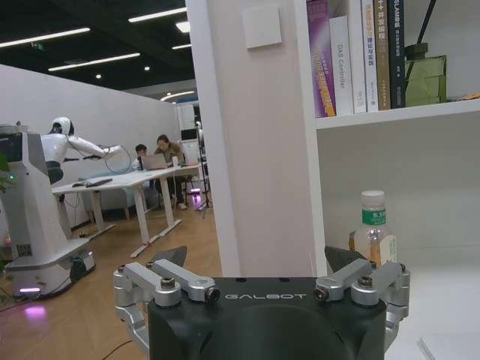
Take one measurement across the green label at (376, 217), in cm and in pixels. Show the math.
Physical size ~ 4.0 cm
Edges: (362, 217), (385, 217)
Apparent size = 385 - 362 = 23 px
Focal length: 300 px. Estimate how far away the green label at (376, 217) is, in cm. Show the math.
Depth = focal length * physical size / apparent size = 300 * 4.0 / 23 = 52.2 cm
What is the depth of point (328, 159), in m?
0.734
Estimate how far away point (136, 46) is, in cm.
590.0
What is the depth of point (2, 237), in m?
2.727
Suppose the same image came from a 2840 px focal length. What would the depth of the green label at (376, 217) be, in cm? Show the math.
Depth = focal length * physical size / apparent size = 2840 * 4.0 / 23 = 493.9 cm
